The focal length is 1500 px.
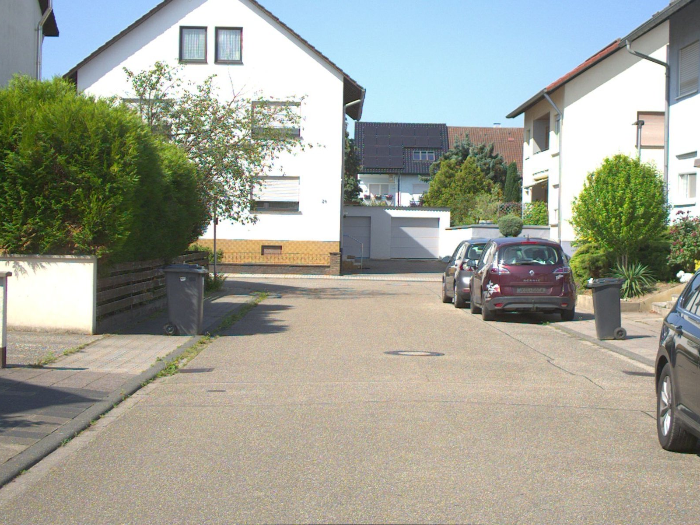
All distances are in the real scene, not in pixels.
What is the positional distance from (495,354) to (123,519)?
12.5 metres

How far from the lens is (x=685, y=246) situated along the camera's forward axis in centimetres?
3333

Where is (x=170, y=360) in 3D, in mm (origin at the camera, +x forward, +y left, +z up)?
(18005, 2150, -1172)

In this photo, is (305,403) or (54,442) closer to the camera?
(54,442)

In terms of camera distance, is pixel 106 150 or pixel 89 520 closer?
pixel 89 520

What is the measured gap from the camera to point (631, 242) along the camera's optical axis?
3357 centimetres

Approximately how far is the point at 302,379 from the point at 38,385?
3020 mm

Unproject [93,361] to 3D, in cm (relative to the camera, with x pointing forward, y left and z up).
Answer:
(1784, 305, -117)

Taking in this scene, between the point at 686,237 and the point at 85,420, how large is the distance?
75.6ft

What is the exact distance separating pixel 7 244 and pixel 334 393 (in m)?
9.13

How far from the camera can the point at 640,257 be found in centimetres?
3380

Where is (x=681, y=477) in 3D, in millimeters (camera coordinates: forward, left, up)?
(9929, -2198, -1414)

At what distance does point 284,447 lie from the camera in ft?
35.8

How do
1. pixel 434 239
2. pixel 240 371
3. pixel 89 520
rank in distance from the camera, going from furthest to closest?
pixel 434 239
pixel 240 371
pixel 89 520

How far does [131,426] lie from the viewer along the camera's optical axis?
1212cm

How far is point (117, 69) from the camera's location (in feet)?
186

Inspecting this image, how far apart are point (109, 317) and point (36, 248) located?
4.84 feet

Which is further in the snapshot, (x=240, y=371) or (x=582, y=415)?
(x=240, y=371)

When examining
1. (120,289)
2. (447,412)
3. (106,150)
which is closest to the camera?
(447,412)

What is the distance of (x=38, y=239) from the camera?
863 inches

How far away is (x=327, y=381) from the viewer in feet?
52.1

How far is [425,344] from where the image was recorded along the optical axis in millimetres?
21303

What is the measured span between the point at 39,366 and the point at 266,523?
30.7 feet
